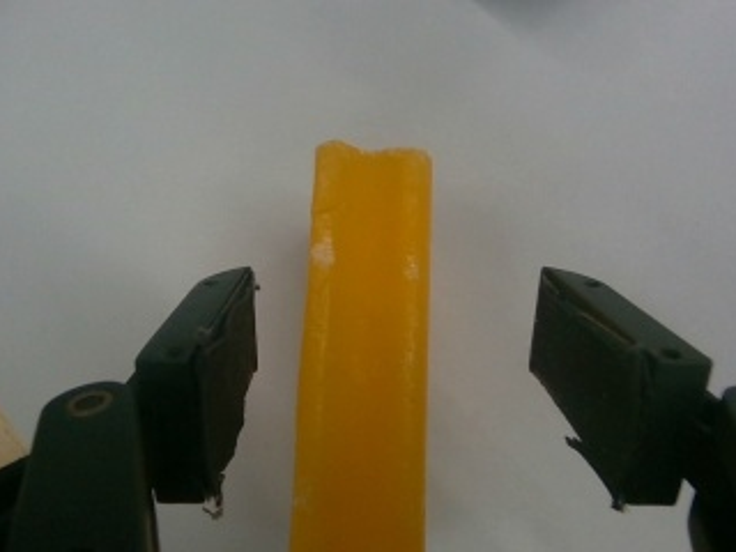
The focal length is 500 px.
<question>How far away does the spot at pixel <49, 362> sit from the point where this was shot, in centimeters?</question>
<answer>Roughly 16.9 cm.</answer>
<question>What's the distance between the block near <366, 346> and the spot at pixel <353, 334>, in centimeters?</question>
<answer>Roughly 0.4 cm.</answer>
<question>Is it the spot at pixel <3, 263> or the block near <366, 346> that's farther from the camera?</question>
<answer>The spot at pixel <3, 263>.</answer>
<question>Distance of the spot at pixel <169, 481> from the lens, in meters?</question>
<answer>Roughly 0.070 m.</answer>
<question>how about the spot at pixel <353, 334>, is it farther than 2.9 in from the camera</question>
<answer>Yes.</answer>
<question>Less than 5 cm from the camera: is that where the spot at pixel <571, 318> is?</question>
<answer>No.</answer>
